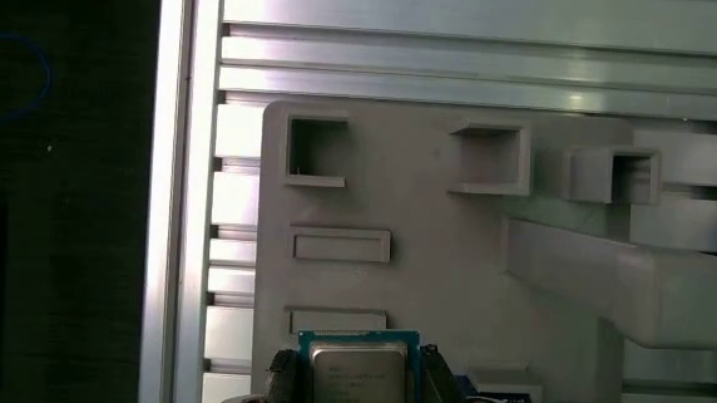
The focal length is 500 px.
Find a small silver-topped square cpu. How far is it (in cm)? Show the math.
Pixel: (359, 384)
Opposite edges: (312, 395), (405, 395)
Size in pixels = 405 - 312 = 93 px
Actual size ≈ 2.8 cm
Depth = focal length × actual size / size in pixels = 500 × 2.8 / 93 = 15.1 cm
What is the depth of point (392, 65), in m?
0.296
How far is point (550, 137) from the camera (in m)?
0.291
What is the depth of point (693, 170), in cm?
29.8
